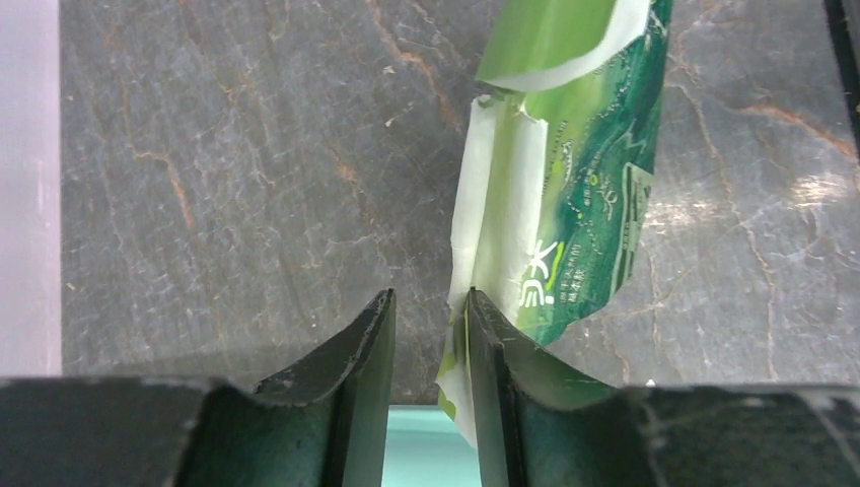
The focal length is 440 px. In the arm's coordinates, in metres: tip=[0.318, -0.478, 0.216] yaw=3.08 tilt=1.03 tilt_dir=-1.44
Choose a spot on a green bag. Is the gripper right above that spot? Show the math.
Green bag: at (554, 190)
Going straight down, the gripper lands at: (509, 298)
Offset right in the picture ≈ 0.039 m
Offset up in the picture ≈ 0.046 m
Picture right, in the arm's axes = (cos(yaw), sin(yaw)) = (cos(3.08), sin(3.08)) = (-0.998, 0.062)
Picture up, in the arm's axes = (-sin(yaw), cos(yaw)) = (-0.062, -0.998)
Move = offset right × picture right + offset up × picture up = 0.039 × (-0.998, 0.062) + 0.046 × (-0.062, -0.998) = (-0.042, -0.043) m
Goal = tip + move = (0.318, -0.478) + (-0.042, -0.043) = (0.276, -0.521) m
Distance to move = √((-0.042)² + (-0.043)²) = 0.060 m
Lined up (within 0.02 m)? 0.060 ≥ 0.02, so no
